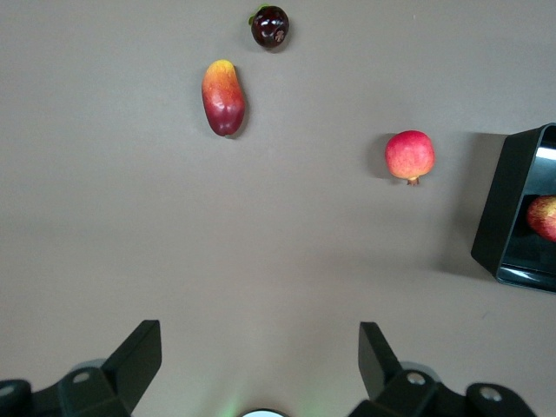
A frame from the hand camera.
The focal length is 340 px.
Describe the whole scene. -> Several pieces of fruit, mostly red, are spread out on a plain grey surface, seen from above. A dark open container at the right edge holds another red fruit. Two black gripper fingers reach in from the bottom of the view.
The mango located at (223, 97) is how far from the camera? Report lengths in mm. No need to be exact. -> 540
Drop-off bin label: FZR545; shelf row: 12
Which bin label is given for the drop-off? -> FZR545
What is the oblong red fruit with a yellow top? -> A mango
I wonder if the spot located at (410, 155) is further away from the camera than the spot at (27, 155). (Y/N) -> N
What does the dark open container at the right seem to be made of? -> Shiny plastic
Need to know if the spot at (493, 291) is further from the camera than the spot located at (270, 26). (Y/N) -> Y
